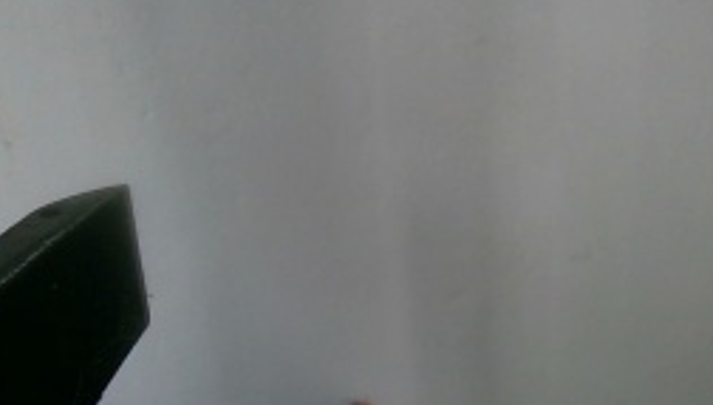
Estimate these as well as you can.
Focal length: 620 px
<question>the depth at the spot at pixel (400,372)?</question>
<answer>23.6 centimetres</answer>
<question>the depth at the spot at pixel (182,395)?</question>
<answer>25.2 centimetres</answer>
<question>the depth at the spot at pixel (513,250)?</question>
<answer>21.5 centimetres</answer>
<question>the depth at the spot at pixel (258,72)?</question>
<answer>20.6 centimetres</answer>
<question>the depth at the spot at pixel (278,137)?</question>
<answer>21.2 centimetres</answer>
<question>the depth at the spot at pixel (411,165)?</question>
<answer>20.9 centimetres</answer>
